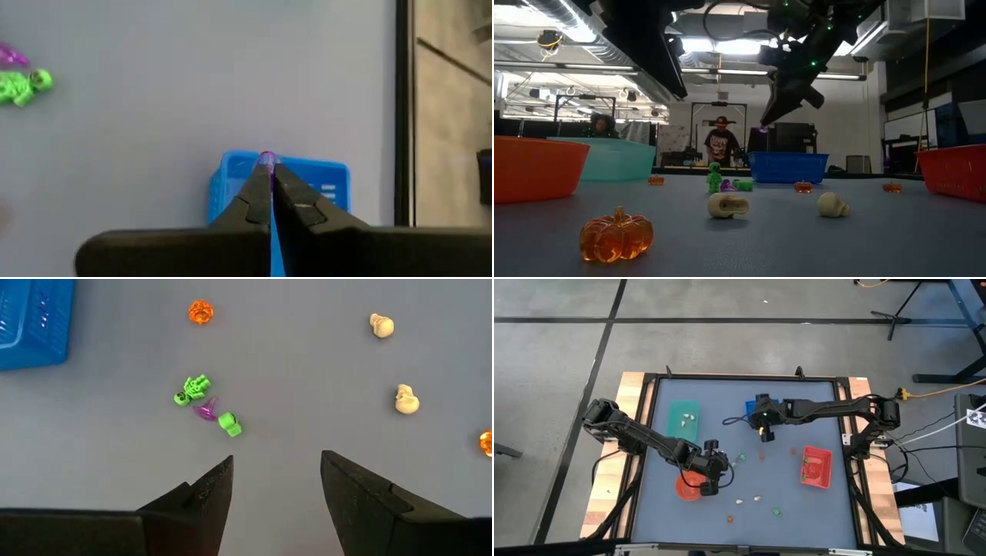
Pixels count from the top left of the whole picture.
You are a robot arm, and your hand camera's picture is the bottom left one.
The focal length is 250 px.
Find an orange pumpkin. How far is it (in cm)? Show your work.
Location: (199, 311)
Endpoints: (188, 311), (213, 311)
Span in pixels = 213 − 188 = 25 px
Physical span ≈ 2.4 cm
Distance from the camera = focal length × physical span ÷ span in pixels = 250 × 2.4 ÷ 25 = 24.0 cm
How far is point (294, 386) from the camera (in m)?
0.218
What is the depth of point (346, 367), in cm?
21.6
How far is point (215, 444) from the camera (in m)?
0.216
